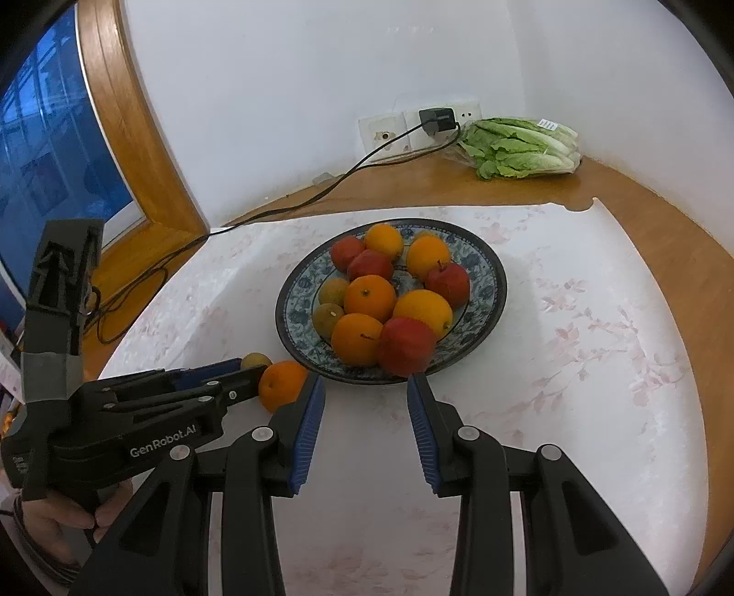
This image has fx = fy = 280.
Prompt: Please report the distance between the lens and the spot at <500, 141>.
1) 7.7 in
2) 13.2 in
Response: 2

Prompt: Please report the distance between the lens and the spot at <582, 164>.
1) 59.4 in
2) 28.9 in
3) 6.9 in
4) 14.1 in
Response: 4

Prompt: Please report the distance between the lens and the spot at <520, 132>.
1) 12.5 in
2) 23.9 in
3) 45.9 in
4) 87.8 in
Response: 1

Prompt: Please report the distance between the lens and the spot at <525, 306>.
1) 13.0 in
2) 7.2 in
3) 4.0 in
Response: 2

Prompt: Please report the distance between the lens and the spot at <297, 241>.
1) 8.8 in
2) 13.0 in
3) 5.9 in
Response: 2

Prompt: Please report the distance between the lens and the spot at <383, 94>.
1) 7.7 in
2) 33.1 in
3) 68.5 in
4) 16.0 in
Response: 4

